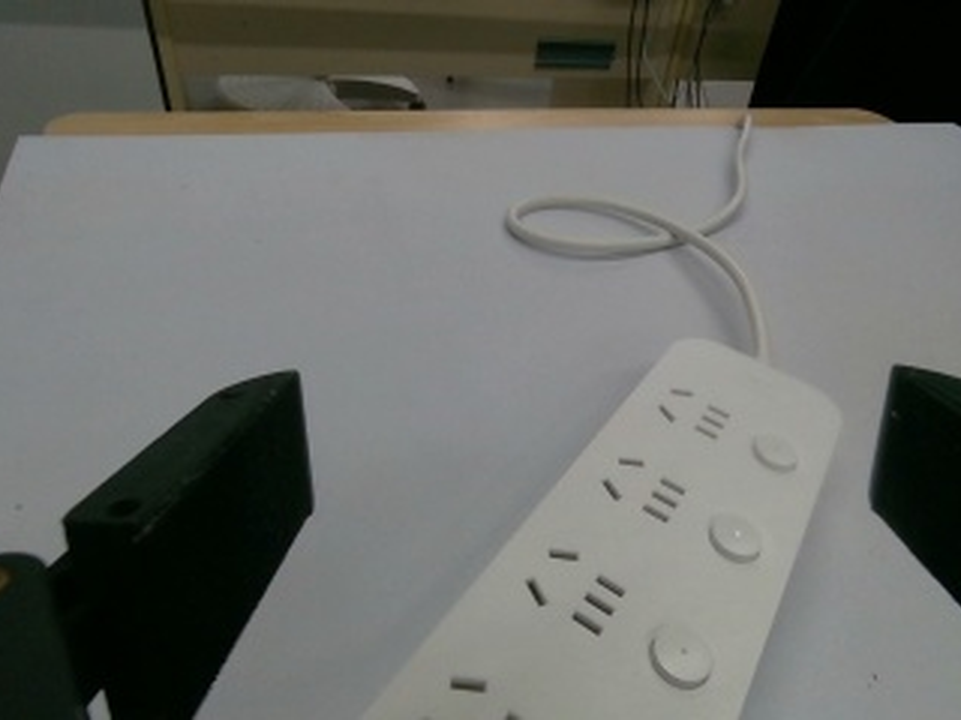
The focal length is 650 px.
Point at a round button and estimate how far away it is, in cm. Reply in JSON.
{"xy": [680, 652], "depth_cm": 15.2}
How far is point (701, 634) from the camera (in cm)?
15.9
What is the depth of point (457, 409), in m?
0.25
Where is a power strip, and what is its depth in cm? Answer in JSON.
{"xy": [611, 622], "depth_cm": 15.7}
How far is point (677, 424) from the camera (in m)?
0.22
